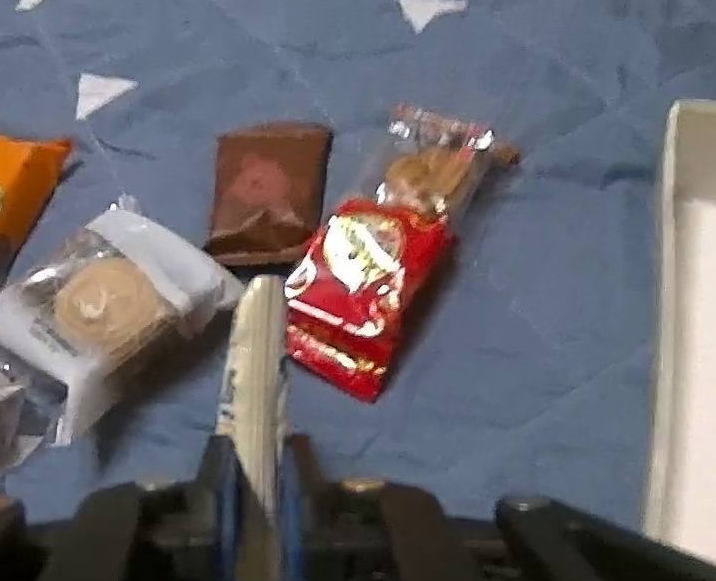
Operator: Out of the flat white snack packet at (254, 393) and point (638, 47), which is closer in?
Robot: The flat white snack packet at (254, 393)
Operator: Out of point (707, 5) and point (696, 125), which is closer in?
Robot: Point (696, 125)
Operator: Out of point (380, 541) and point (34, 135), which is closer in?
Robot: Point (380, 541)
Operator: Out of point (587, 45) and point (394, 202), which is closer in?
Robot: Point (394, 202)
Operator: Please estimate how far point (696, 125) lies from the flat white snack packet at (254, 393). In cm, please.
Robot: 23.0 centimeters
